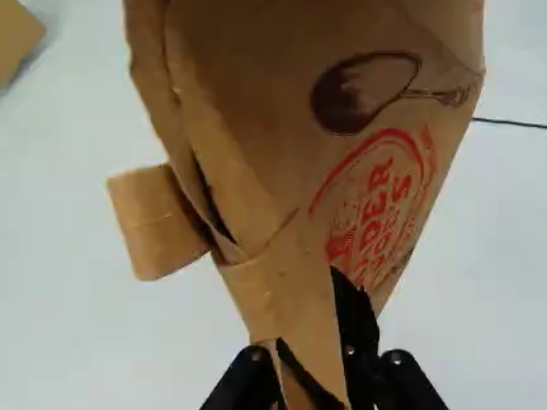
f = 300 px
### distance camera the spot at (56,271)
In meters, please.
about 1.214 meters

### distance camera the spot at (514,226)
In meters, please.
about 0.851 meters

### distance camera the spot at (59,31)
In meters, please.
about 1.890 meters

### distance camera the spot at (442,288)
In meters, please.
about 0.826 meters

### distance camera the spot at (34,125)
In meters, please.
about 1.589 meters

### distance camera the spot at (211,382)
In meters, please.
about 0.898 meters

